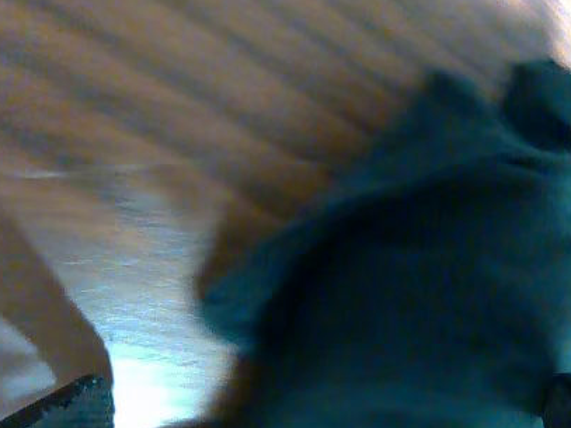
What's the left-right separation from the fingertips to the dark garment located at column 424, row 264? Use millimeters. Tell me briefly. Something like 27mm right.
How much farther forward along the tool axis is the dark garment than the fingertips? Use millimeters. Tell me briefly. About 30mm along the axis.
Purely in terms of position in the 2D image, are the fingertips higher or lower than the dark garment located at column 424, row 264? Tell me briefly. In the 2D image, the fingertips appear lower than the dark garment located at column 424, row 264.
